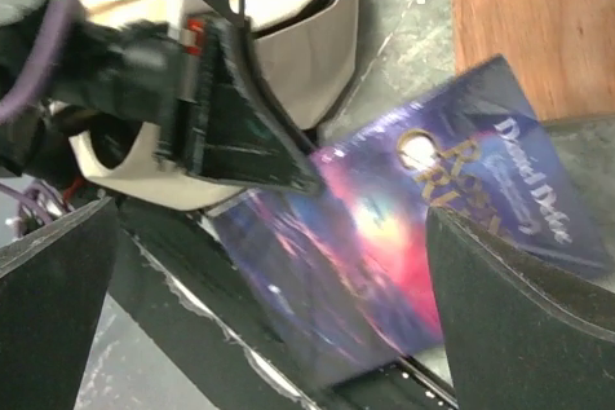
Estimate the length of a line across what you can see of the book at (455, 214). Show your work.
Real span ~ 21.3 cm
Edge pixels: (267, 313), (558, 160)
Apparent span = sqrt((558 - 267)**2 + (313 - 160)**2) = 329 px
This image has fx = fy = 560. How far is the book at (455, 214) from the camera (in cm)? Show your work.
Depth = focal length * real span / apparent span = 560 * 21.3 / 329 = 36.3 cm
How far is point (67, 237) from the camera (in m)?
0.12
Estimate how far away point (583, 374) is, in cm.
6.9
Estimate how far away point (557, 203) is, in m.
0.33
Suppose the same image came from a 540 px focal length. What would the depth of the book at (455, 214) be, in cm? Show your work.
Depth = focal length * real span / apparent span = 540 * 21.3 / 329 = 35.0 cm
